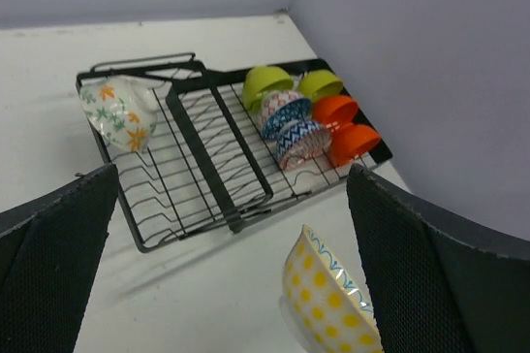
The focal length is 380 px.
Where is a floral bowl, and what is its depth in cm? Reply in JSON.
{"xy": [116, 113], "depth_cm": 47.8}
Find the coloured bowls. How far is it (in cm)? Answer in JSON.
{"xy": [296, 126], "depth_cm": 69.2}
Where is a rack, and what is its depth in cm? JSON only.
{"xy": [194, 179], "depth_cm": 65.9}
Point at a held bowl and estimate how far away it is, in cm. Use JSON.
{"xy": [329, 301], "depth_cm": 26.9}
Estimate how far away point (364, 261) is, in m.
0.123
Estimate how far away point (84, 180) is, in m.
0.121
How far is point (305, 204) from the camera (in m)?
0.737
